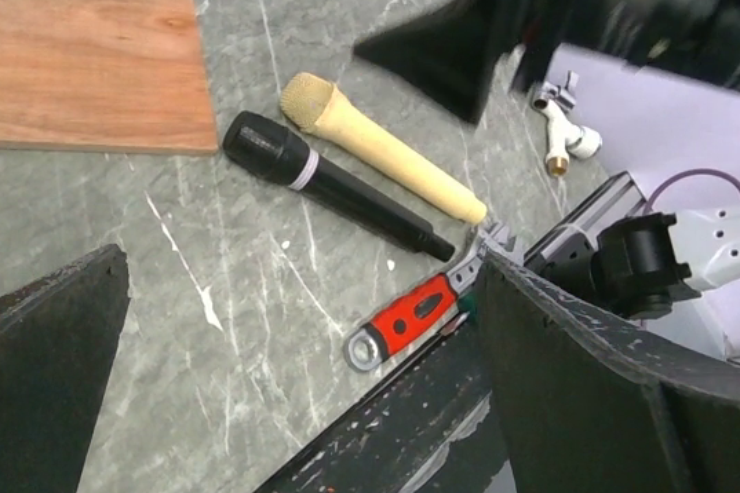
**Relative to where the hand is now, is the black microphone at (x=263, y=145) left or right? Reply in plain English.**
Relative to my fingers, the black microphone at (x=263, y=145) is on my left.

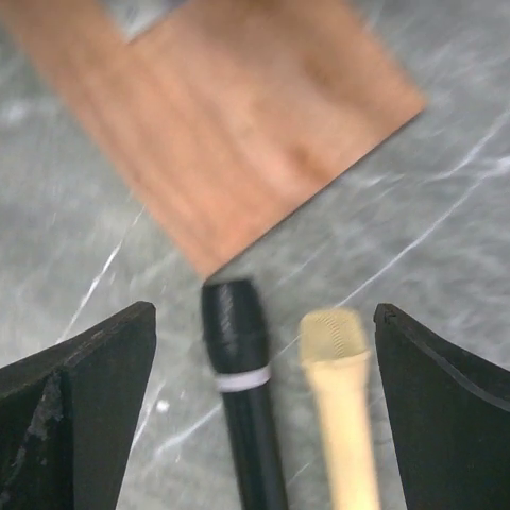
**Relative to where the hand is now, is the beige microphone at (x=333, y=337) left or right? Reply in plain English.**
Relative to my fingers, the beige microphone at (x=333, y=337) is on my right.

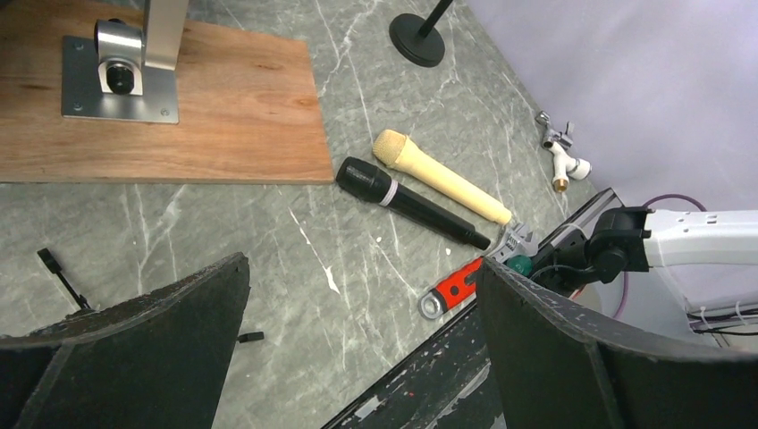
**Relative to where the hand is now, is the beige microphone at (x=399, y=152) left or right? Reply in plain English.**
Relative to my fingers, the beige microphone at (x=399, y=152) is on my right.

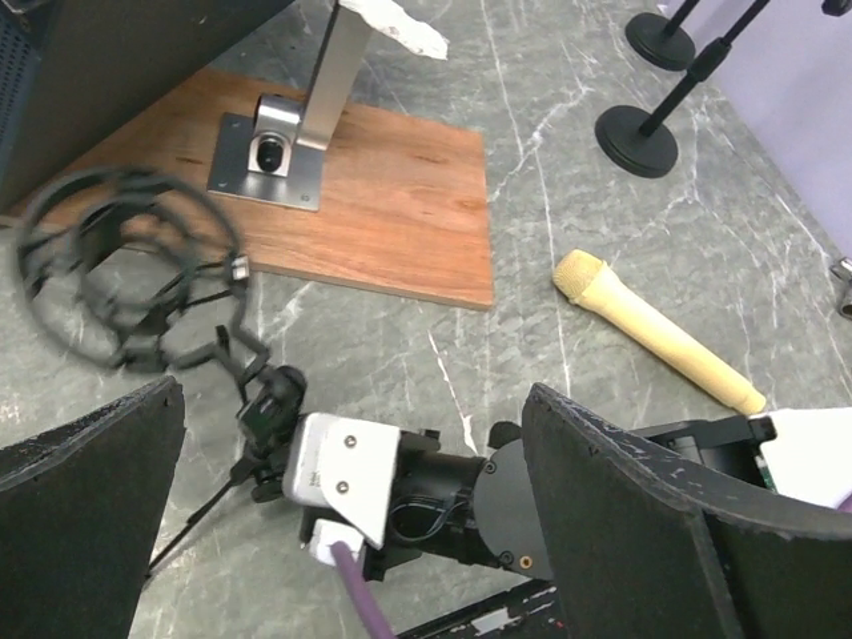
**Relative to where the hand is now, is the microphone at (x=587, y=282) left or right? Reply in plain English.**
Relative to my fingers, the microphone at (x=587, y=282) is on my right.

